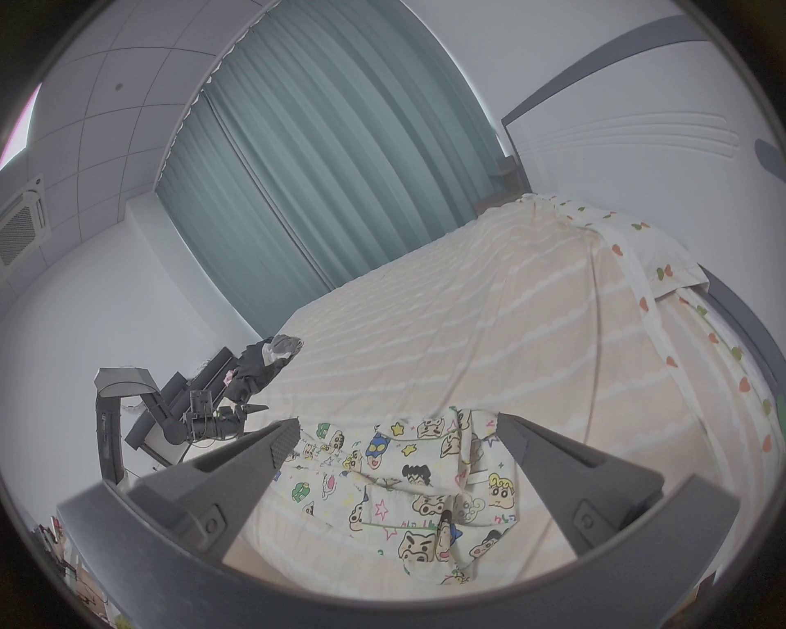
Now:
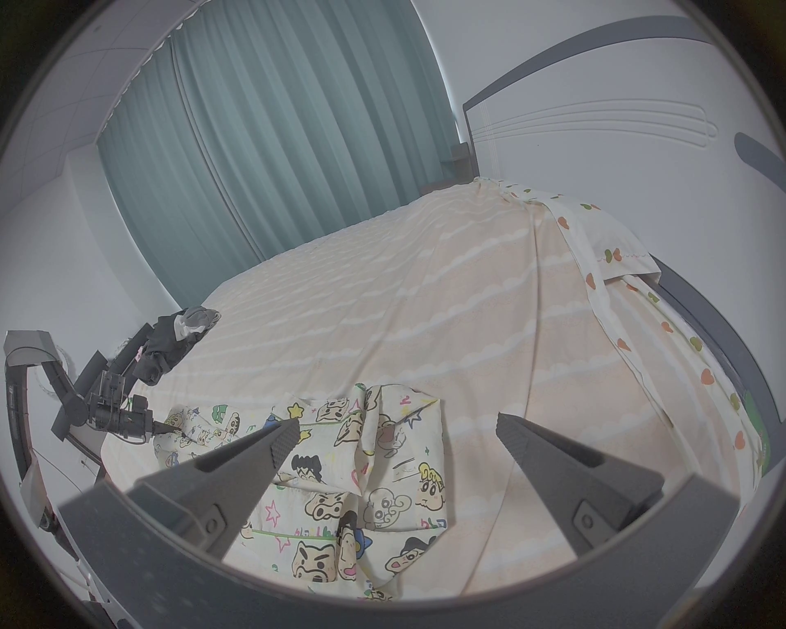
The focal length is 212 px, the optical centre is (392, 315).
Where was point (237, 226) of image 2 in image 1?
[305, 258]
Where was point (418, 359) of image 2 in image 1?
[500, 383]
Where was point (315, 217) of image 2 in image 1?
[376, 243]
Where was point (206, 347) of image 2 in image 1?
[296, 371]
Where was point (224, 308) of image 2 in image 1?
[305, 335]
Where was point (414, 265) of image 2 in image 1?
[488, 298]
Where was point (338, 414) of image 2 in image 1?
[436, 431]
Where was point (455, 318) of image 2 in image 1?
[529, 347]
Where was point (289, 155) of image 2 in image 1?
[345, 190]
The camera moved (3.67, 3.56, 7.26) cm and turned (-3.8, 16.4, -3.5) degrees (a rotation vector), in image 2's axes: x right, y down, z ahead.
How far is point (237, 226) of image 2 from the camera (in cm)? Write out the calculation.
Match in image 1: (305, 258)
Lens distortion: too large to triangulate
Depth by eye ≈ 145.2 cm
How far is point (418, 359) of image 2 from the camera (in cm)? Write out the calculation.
Match in image 1: (500, 383)
Lens distortion: too large to triangulate
Depth by eye ≈ 27.3 cm
